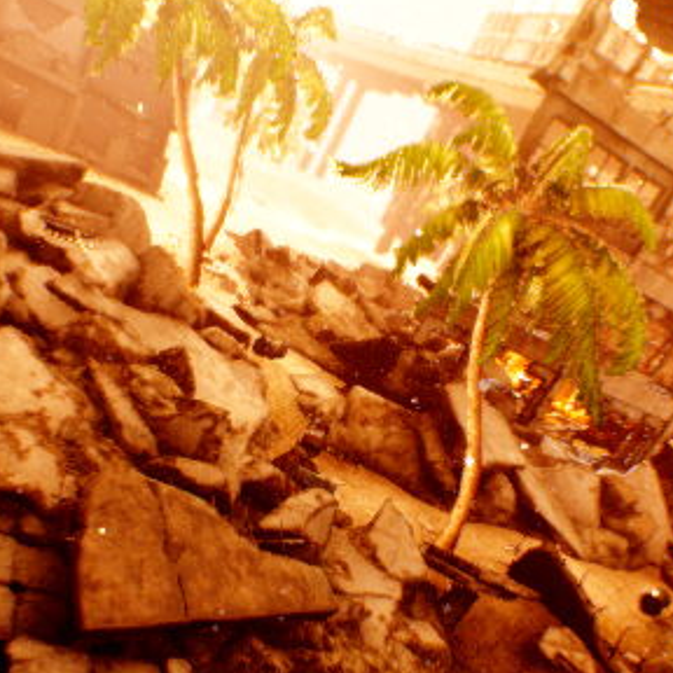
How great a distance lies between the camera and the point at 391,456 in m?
18.4

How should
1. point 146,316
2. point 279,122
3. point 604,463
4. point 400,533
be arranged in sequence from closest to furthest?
point 400,533
point 146,316
point 604,463
point 279,122

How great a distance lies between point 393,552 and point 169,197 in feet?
109

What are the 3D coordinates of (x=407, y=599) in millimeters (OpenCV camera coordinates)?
(1237, 4595, 12520)

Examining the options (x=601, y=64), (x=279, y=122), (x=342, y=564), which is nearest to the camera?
(x=342, y=564)

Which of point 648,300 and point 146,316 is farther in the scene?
point 648,300

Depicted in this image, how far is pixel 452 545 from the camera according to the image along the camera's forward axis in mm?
15387

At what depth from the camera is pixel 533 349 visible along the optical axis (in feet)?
69.4

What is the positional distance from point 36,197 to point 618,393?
1709 centimetres

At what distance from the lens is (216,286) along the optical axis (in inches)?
984

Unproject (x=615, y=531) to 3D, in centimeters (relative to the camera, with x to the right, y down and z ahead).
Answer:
(765, 544, 2010)

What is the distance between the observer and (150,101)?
46.9 metres

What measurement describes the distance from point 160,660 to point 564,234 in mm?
9887

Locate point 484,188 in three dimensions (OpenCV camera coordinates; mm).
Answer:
(2795, -2695, 14512)

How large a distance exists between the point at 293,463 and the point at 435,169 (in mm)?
6133

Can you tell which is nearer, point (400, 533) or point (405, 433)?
point (400, 533)

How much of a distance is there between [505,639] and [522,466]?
604 centimetres

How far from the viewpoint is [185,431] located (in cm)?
1161

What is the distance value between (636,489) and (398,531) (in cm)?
1223

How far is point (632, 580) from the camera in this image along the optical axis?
760 inches

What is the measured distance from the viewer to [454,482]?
1772 cm

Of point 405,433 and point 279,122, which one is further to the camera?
point 279,122

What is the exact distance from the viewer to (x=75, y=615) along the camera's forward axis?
7405 mm
